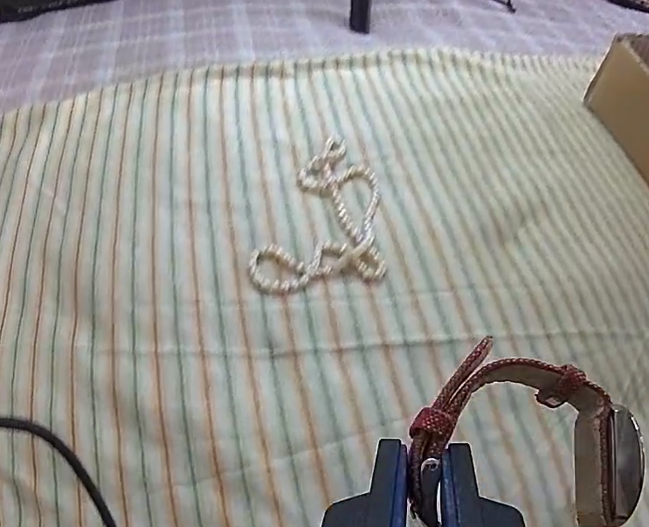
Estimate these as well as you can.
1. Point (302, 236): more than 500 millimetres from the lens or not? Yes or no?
no
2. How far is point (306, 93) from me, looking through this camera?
319 millimetres
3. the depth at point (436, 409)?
116 millimetres
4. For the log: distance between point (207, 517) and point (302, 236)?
130 millimetres
